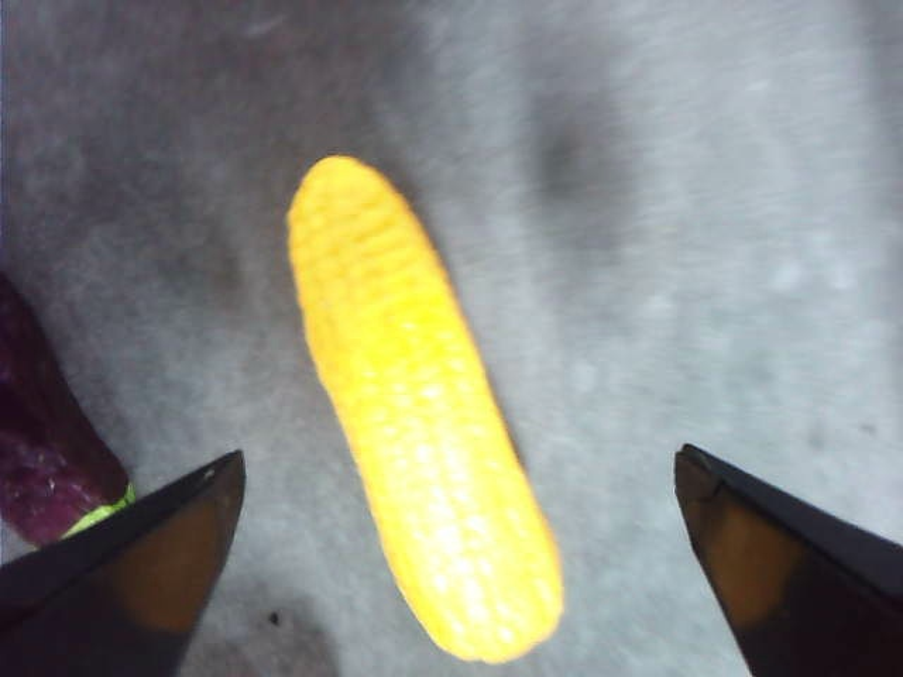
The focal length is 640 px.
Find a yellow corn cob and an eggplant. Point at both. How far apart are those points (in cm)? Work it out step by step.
Yellow corn cob: pixel (469, 543), depth ≈ 15.7 cm
Eggplant: pixel (64, 480), depth ≈ 14.4 cm
Gap across the image ≈ 9.2 cm
Depth gap = 15.7 − 14.4 = 1.3 cm
Total distance = √(gap across the image² + depth gap²) = √(9.2² + 1.3²) = 9.3 cm
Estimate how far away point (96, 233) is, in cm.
16.5
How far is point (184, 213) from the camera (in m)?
0.17
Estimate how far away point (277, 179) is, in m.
0.18
